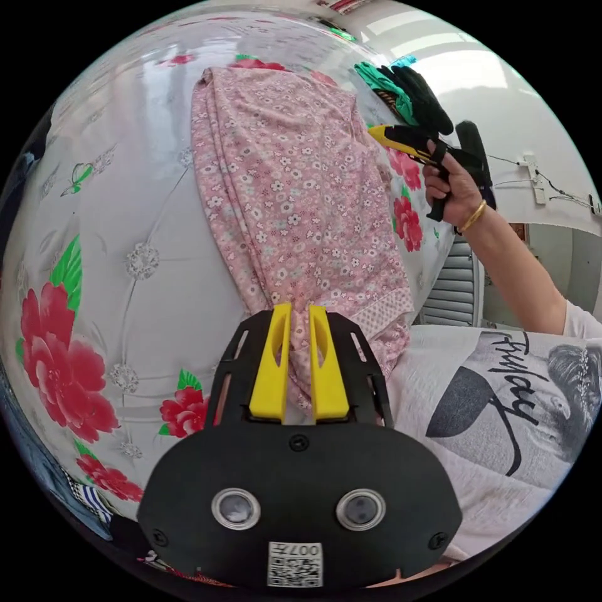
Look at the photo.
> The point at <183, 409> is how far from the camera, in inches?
6.7 inches
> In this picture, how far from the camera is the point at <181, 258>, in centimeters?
14.9 centimeters
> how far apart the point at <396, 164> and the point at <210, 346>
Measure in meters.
0.567 meters
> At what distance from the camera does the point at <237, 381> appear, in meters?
0.070 meters
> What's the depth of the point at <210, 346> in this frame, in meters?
0.181 meters
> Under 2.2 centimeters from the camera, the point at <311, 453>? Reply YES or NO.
NO
